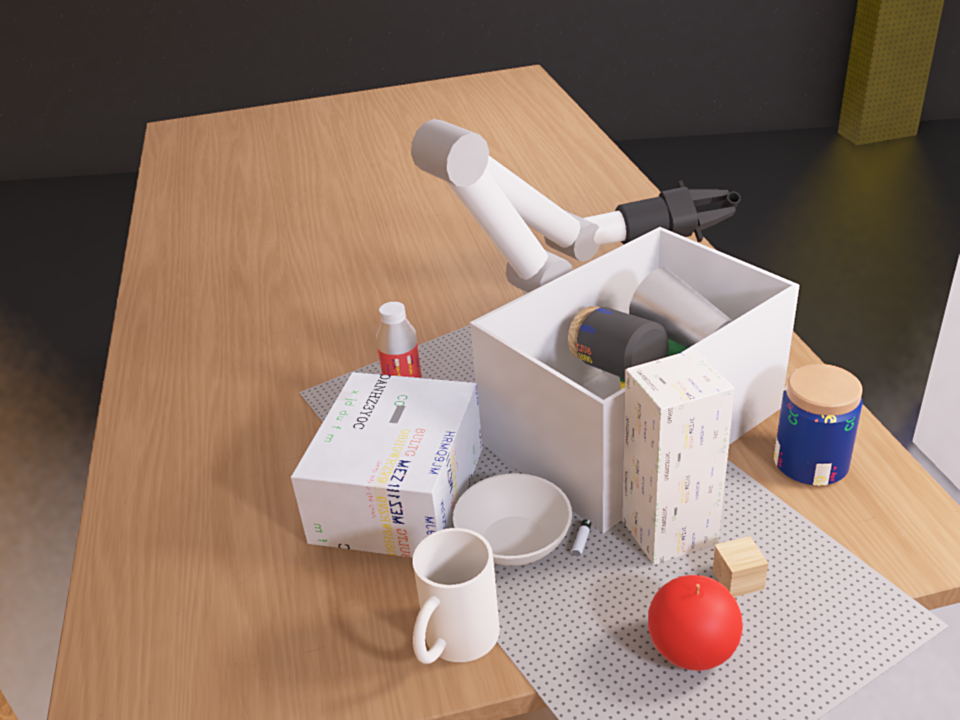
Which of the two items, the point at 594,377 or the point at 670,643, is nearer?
the point at 670,643

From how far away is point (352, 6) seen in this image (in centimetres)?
359.8

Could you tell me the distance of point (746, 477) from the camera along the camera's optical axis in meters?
1.02

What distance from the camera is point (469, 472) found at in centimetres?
104.3

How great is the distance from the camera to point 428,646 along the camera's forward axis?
87.1 centimetres

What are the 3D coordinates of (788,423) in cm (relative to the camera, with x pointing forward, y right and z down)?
(98.3, 32.4, 6.7)

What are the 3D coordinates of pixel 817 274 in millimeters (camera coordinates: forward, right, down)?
(2921, 1052, -267)

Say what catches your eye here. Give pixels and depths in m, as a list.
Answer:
- block (740,566): 0.876 m
- cup (676,308): 1.024 m

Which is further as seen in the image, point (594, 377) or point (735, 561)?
point (594, 377)

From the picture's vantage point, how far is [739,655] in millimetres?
839

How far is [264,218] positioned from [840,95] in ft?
9.61

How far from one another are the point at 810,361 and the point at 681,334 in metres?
0.26

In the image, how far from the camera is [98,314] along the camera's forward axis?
3.04 m

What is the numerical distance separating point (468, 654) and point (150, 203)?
1206 millimetres

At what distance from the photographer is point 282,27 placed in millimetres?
3646

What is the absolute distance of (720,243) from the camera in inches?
123.06

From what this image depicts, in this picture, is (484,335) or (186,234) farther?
(186,234)

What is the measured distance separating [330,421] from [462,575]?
0.759 ft
